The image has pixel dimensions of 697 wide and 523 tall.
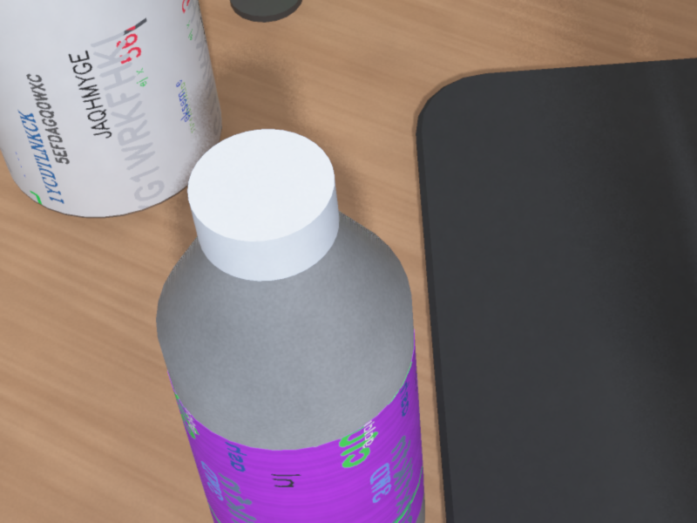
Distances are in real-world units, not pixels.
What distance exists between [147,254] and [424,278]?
0.089 m

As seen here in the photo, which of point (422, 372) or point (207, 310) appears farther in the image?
point (422, 372)

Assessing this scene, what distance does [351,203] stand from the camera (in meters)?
0.478

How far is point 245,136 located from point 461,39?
0.747 feet

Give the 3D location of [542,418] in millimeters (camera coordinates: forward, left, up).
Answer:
(412, -54, -44)

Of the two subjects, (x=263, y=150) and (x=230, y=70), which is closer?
(x=263, y=150)

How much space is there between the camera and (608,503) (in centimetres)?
39.4

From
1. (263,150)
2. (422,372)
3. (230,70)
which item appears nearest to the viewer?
(263,150)

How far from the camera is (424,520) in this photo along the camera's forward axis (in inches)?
15.96

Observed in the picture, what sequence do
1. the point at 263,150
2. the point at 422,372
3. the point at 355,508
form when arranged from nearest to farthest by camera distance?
1. the point at 263,150
2. the point at 355,508
3. the point at 422,372

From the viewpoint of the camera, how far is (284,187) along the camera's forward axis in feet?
0.978

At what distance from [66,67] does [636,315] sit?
0.180m

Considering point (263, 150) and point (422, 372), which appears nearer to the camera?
point (263, 150)

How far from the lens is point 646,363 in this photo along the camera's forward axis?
0.420 metres

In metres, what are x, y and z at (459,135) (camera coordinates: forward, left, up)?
(0.479, -0.036, 0.041)

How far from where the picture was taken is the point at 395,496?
364 millimetres

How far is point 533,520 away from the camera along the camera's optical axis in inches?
15.46

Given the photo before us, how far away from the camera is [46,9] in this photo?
1.329 feet

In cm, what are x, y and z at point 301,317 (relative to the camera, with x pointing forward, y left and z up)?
(30.7, 1.0, -1.2)

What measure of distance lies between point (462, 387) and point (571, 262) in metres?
0.055

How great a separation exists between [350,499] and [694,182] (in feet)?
0.572

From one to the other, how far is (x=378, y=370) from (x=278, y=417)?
24 mm

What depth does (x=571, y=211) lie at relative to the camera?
45.7cm
